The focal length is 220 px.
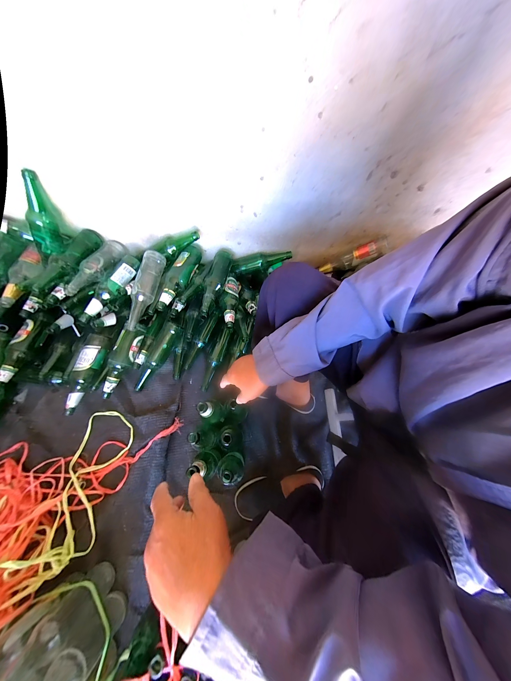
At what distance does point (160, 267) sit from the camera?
0.736 metres

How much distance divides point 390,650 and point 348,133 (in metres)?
0.806

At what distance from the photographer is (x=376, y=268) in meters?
0.292

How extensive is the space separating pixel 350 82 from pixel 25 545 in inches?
51.76

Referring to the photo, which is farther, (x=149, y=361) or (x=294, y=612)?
(x=149, y=361)

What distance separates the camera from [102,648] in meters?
0.470

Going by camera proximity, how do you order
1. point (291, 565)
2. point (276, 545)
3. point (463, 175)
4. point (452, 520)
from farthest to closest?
point (463, 175)
point (452, 520)
point (276, 545)
point (291, 565)

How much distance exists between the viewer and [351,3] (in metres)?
0.366

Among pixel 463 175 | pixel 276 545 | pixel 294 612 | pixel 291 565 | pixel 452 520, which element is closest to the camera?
pixel 294 612

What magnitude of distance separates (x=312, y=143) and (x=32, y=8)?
62.5 cm

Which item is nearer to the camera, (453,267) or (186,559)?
(186,559)

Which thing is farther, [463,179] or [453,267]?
[463,179]

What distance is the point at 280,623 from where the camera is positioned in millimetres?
173

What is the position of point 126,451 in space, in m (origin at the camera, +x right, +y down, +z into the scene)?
(-0.392, 0.337, 0.667)

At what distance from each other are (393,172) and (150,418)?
1000mm

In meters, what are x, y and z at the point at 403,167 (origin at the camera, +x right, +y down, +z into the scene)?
(0.392, -0.459, 0.579)

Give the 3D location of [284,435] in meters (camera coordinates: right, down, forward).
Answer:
(0.097, 0.319, 0.737)

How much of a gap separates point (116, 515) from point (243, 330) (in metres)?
0.634

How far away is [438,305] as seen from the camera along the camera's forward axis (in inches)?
9.75

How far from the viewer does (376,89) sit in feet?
1.463

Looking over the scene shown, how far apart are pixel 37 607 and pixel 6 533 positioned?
0.222 m

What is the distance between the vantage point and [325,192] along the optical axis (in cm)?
62.4

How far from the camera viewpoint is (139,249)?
0.795m
